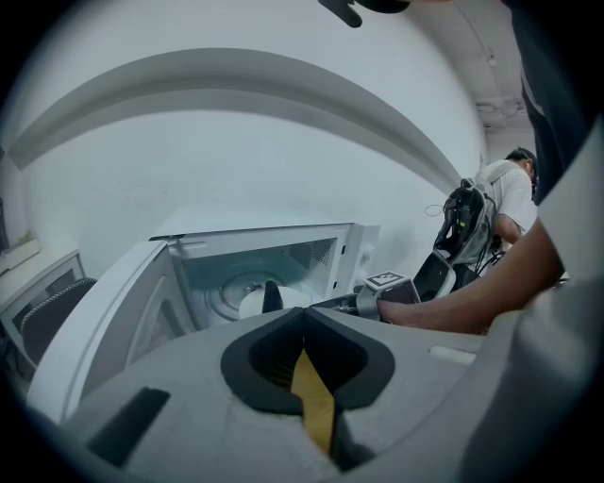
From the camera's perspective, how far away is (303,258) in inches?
16.40

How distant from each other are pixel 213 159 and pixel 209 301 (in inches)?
18.01

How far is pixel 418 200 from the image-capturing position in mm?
862

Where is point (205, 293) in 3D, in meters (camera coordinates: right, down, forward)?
(-0.250, 0.138, 0.310)

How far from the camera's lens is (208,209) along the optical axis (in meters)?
0.461

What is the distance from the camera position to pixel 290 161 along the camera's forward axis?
0.510 m

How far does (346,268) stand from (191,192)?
569 mm

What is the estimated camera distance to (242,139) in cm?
42.5

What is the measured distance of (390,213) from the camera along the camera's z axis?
0.783 m

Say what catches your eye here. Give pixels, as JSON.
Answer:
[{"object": "backpack", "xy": [461, 223]}, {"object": "eggplant", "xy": [272, 294]}]

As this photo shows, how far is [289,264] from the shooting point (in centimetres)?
47.0

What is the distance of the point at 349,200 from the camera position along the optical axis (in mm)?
655

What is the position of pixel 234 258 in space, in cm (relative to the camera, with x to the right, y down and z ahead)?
(-22.3, 5.9, 43.4)

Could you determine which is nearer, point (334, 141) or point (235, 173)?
point (235, 173)

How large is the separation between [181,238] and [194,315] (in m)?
0.119

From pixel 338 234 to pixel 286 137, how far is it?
1.451 feet

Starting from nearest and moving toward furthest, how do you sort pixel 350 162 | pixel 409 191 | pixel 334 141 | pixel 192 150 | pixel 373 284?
pixel 373 284, pixel 192 150, pixel 334 141, pixel 350 162, pixel 409 191

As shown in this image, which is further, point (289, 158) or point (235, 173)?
point (289, 158)
